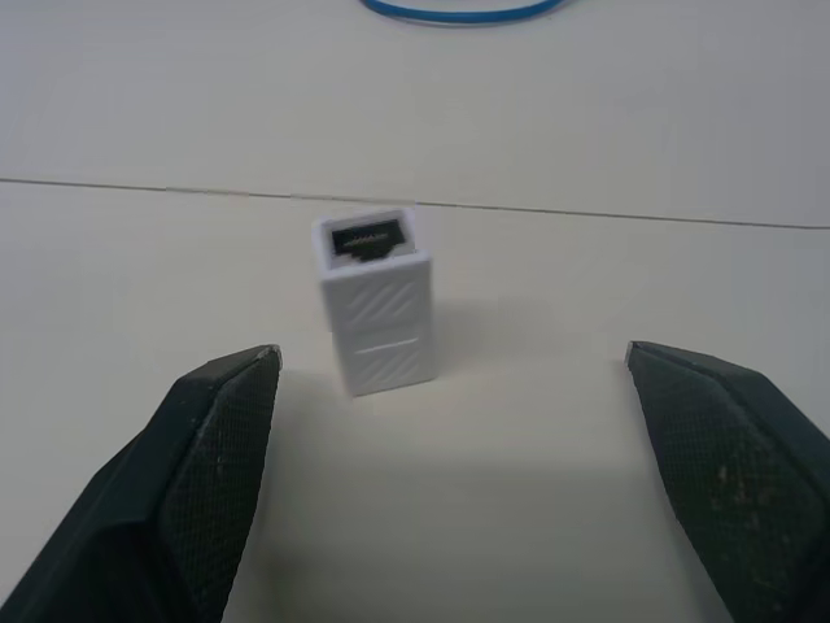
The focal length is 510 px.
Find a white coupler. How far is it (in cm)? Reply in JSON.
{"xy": [374, 305], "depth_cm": 9.7}
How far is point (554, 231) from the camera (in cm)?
15.2
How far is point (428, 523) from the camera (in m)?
0.09
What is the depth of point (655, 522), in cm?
9.2
